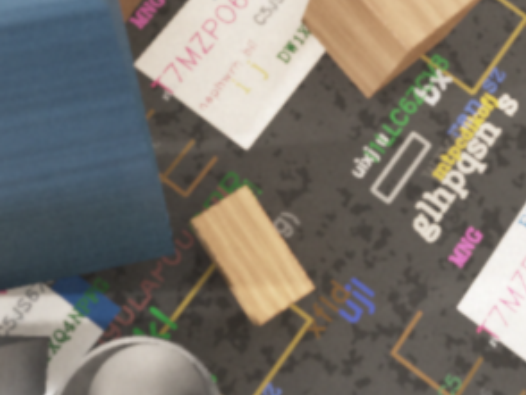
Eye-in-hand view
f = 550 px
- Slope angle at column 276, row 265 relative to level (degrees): 0°
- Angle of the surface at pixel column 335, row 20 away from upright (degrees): 0°
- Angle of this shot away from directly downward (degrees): 14°
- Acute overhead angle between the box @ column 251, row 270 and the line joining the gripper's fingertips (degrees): 54°
